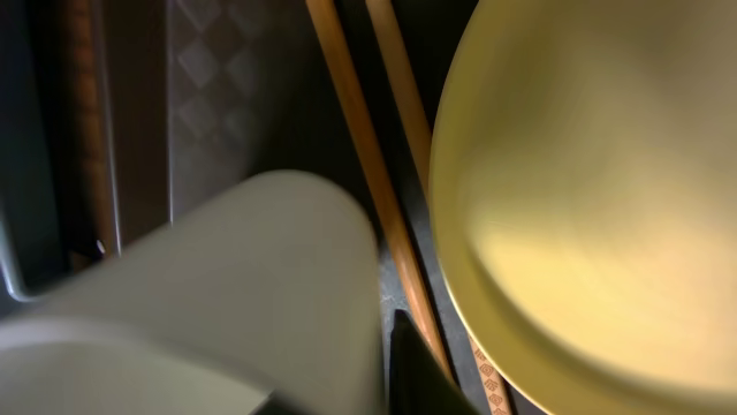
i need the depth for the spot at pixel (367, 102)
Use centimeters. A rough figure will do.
about 11cm
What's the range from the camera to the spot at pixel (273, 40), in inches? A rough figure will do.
about 5in
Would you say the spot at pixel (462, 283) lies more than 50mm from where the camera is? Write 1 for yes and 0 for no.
1
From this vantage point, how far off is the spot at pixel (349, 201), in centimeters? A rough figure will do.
about 13cm
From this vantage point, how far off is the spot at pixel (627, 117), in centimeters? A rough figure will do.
about 10cm
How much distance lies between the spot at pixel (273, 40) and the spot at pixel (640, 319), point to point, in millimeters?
about 149mm
